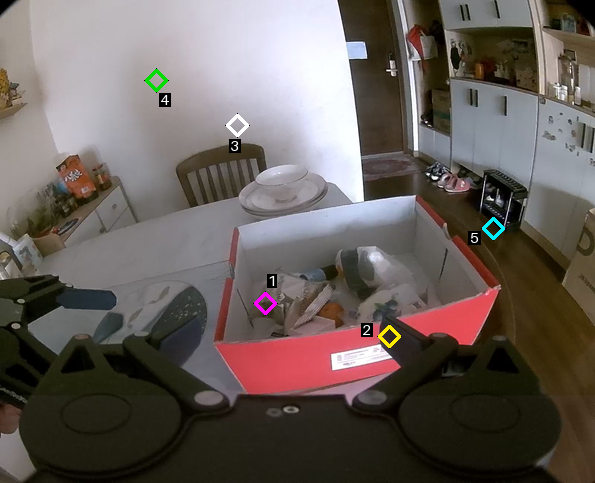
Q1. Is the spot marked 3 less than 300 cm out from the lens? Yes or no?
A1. Yes

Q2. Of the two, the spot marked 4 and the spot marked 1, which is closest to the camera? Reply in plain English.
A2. the spot marked 1

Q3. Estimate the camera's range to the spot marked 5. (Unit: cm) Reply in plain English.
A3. Around 160.4 cm.

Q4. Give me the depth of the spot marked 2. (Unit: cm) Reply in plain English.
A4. 10.8 cm.

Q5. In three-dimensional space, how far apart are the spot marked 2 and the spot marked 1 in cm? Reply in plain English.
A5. Looks like 24.4 cm.

